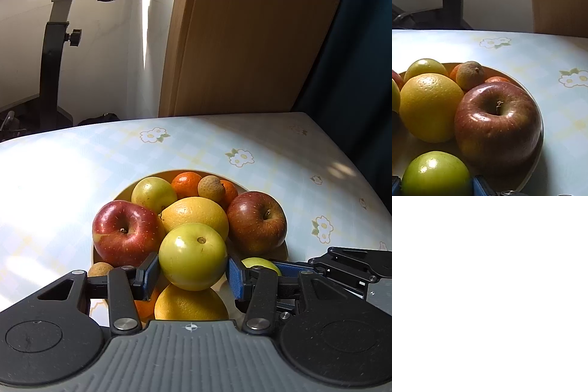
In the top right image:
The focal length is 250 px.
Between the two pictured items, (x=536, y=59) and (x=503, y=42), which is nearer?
(x=536, y=59)

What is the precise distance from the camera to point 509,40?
375 millimetres

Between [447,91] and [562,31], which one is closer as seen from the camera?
[447,91]

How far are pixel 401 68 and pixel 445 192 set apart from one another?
0.26 meters

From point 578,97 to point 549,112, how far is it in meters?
0.04

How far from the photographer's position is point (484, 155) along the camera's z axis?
0.531ft

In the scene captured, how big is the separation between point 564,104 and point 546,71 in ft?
0.20

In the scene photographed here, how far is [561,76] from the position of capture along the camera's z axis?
0.29 meters

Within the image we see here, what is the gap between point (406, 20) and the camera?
0.67 meters

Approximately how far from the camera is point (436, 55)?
1.188ft

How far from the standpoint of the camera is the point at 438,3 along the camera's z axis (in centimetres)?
107.9

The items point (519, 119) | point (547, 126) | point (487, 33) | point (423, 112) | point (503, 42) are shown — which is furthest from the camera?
point (487, 33)

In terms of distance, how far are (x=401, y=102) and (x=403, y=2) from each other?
1.06m

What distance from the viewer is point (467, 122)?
0.17 metres

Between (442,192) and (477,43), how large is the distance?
288 millimetres

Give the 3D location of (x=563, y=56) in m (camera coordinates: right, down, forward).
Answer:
(0.099, -0.055, 0.328)

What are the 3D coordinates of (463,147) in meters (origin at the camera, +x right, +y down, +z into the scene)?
(-0.018, 0.033, 0.172)

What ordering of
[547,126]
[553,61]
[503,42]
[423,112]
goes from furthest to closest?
1. [503,42]
2. [553,61]
3. [547,126]
4. [423,112]

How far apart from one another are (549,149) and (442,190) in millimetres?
122

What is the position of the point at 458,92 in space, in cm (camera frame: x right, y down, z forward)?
(-2.5, -0.4, 20.5)

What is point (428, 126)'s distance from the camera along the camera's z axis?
0.633 ft

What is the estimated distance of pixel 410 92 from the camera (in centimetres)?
20.0

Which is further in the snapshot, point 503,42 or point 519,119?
point 503,42
